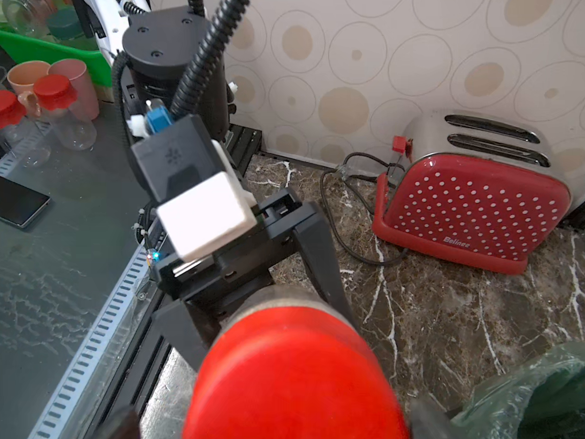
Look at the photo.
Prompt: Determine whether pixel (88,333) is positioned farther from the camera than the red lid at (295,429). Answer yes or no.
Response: Yes.

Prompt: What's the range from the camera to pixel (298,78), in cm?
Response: Along the camera's viewing axis, pixel (298,78) is 66.3 cm out.

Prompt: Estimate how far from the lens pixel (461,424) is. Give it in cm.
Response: Pixel (461,424) is at a depth of 28.1 cm.

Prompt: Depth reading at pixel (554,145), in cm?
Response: Pixel (554,145) appears at a camera distance of 65.2 cm.

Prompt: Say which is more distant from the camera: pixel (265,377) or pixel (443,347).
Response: Looking at pixel (265,377) and pixel (443,347), the one further back is pixel (443,347).

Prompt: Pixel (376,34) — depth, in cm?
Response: From the lens, pixel (376,34) is about 57.7 cm away.

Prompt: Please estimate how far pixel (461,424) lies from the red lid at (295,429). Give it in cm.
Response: The red lid at (295,429) lies at a distance from pixel (461,424) of about 28.0 cm.

